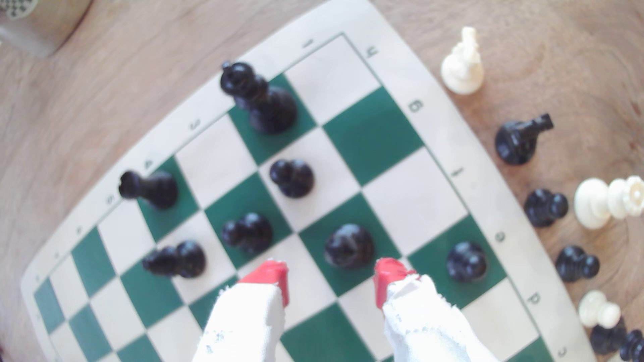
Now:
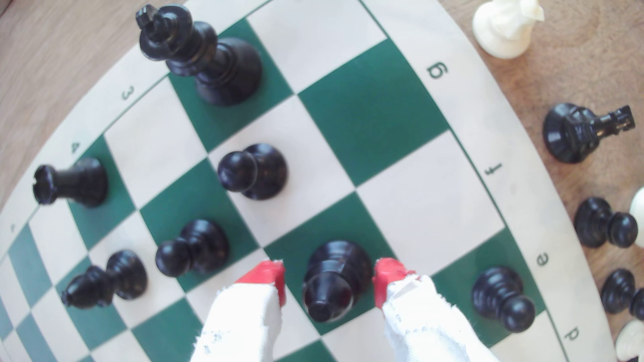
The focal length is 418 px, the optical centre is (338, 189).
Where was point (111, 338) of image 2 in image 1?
[168, 315]
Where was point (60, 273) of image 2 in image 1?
[125, 263]
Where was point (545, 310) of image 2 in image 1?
[507, 277]
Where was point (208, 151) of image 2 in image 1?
[258, 166]
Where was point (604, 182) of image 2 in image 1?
[549, 178]
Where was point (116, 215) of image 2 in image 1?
[183, 214]
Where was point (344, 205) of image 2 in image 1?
[353, 200]
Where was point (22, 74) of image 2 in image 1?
[90, 105]
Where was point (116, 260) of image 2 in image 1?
[181, 248]
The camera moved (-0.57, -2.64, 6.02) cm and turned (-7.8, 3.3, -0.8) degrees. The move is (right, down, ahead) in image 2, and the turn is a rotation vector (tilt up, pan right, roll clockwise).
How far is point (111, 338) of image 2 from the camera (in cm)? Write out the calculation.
In image 1: (168, 315)
Lens distortion: too large to triangulate
Depth: about 14.7 cm
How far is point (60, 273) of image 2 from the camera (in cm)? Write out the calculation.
In image 1: (125, 263)
Lens distortion: too large to triangulate
Depth: about 14.9 cm
